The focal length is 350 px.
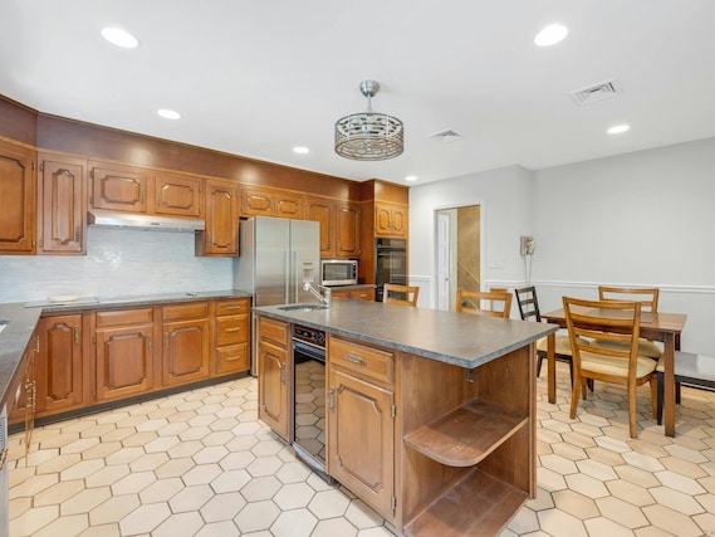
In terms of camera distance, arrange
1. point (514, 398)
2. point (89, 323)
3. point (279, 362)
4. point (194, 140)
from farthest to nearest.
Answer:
1. point (194, 140)
2. point (89, 323)
3. point (279, 362)
4. point (514, 398)

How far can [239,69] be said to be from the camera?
217 cm

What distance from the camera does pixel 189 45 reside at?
1945 mm

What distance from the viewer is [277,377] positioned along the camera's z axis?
7.65ft

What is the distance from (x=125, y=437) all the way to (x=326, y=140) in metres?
2.89

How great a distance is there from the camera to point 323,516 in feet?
5.70

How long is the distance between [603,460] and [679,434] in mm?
796

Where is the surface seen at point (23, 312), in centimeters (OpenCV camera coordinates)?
(-233, 31, 256)

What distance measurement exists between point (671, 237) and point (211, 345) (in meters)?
4.76

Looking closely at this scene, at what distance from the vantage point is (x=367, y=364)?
64.6 inches

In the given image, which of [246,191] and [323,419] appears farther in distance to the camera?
[246,191]

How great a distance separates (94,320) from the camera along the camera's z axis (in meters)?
2.89

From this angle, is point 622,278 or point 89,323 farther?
point 622,278

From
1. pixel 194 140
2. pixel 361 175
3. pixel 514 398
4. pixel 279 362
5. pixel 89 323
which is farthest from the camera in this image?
pixel 361 175

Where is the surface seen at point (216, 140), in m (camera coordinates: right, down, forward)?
(-1.34, -1.23, 3.43)

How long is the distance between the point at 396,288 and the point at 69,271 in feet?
9.58

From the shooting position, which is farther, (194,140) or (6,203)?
(194,140)

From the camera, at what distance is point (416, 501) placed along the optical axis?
158cm

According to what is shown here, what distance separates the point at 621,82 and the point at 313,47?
1.98m

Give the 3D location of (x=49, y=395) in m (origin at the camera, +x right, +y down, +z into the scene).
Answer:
(-2.30, 0.95, 2.73)

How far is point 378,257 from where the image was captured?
16.3ft

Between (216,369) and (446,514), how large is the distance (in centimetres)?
265

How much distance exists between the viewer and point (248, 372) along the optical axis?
3834mm
